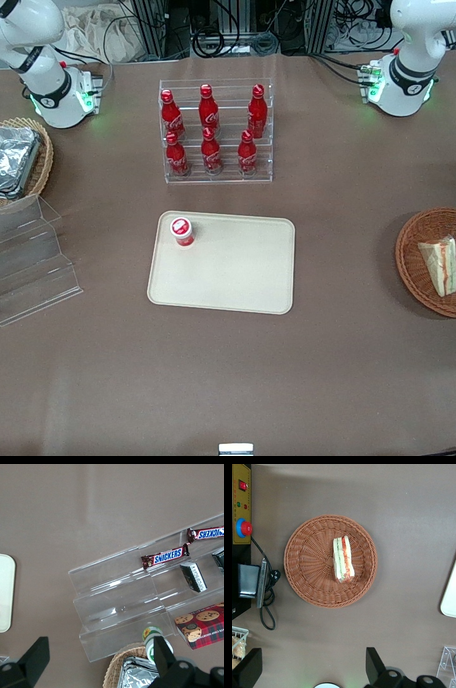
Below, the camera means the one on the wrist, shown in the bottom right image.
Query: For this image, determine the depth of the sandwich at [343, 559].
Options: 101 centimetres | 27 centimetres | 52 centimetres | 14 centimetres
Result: 52 centimetres
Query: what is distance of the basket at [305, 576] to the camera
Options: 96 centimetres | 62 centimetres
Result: 62 centimetres
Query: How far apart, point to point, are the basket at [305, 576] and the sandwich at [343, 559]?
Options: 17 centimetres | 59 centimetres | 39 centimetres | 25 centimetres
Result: 17 centimetres
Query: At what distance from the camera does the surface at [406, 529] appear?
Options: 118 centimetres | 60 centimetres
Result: 60 centimetres
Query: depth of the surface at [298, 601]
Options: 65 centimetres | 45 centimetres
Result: 65 centimetres
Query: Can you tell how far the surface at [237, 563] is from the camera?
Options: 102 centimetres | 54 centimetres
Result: 54 centimetres
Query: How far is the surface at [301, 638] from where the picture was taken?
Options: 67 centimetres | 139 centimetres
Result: 67 centimetres
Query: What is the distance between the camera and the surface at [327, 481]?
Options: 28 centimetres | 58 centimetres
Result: 58 centimetres
